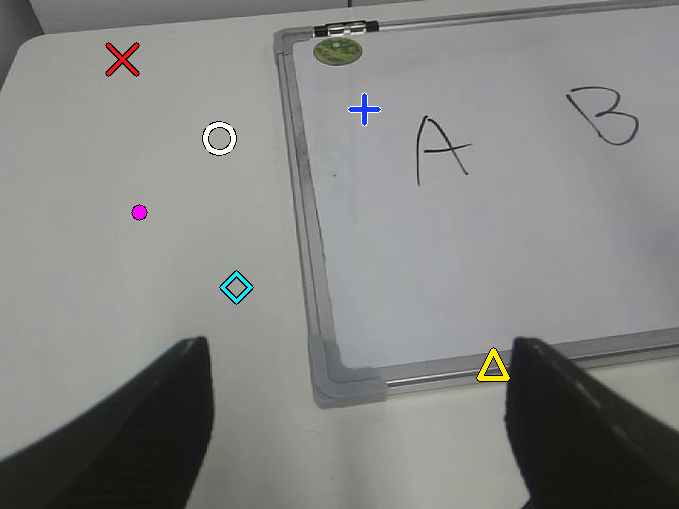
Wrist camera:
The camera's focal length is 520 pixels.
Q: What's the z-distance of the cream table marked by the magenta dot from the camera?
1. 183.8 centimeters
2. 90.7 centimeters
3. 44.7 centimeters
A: 3
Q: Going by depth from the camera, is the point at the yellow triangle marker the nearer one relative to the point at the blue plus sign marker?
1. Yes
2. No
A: 1
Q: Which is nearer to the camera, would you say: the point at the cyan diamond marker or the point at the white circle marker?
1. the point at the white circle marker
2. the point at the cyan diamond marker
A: 2
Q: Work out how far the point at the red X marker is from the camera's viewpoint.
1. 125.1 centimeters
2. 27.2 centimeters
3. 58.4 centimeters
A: 3
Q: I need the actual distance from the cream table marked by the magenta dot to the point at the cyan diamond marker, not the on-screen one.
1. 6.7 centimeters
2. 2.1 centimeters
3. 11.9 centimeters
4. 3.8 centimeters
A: 3
